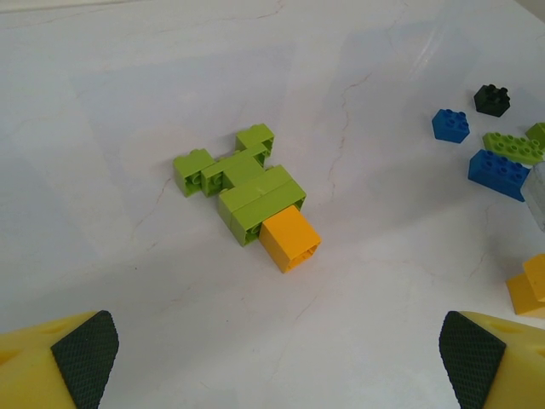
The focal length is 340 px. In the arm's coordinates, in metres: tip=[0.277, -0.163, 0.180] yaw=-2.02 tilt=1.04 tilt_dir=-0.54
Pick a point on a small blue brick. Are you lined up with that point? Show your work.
Small blue brick: at (492, 170)
Spot straight below the gripper: (241, 385)
Gap right in the picture ≈ 0.252 m
Gap up in the picture ≈ 0.199 m
Picture right, in the arm's axes = (cos(yaw), sin(yaw)) = (cos(-2.02), sin(-2.02)) = (-0.434, -0.901)
Picture up, in the arm's axes = (-sin(yaw), cos(yaw)) = (0.901, -0.434)
Move = gap right · picture right + gap up · picture up = 0.252 · (-0.434, -0.901) + 0.199 · (0.901, -0.434) = (0.070, -0.313) m
Target = tip + move = (0.277, -0.163) + (0.070, -0.313) = (0.347, -0.476) m
Length of the move = √(0.070² + (-0.313)²) = 0.321 m
Lined up (within 0.02 m)? 0.321 ≥ 0.02, so no
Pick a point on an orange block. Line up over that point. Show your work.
Orange block: at (288, 238)
Spot straight below the gripper: (241, 385)
Gap right in the picture ≈ 0.029 m
Gap up in the picture ≈ 0.098 m
Picture right, in the arm's axes = (cos(yaw), sin(yaw)) = (cos(-2.02), sin(-2.02)) = (-0.434, -0.901)
Picture up, in the arm's axes = (-sin(yaw), cos(yaw)) = (0.901, -0.434)
Move = gap right · picture right + gap up · picture up = 0.029 · (-0.434, -0.901) + 0.098 · (0.901, -0.434) = (0.076, -0.069) m
Target = tip + move = (0.277, -0.163) + (0.076, -0.069) = (0.353, -0.232) m
Length of the move = √(0.076² + (-0.069)²) = 0.103 m
Lined up already (within 0.02 m)? 0.103 ≥ 0.02, so no
